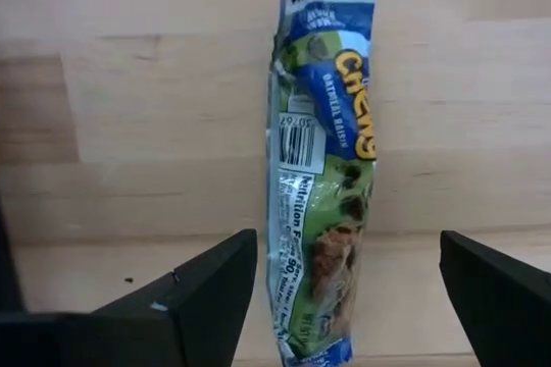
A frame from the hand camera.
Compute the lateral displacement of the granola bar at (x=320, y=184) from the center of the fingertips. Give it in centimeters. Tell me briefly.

Just about 0.9cm left.

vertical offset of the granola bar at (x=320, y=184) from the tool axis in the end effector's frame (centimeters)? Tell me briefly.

Just 2.0cm up.

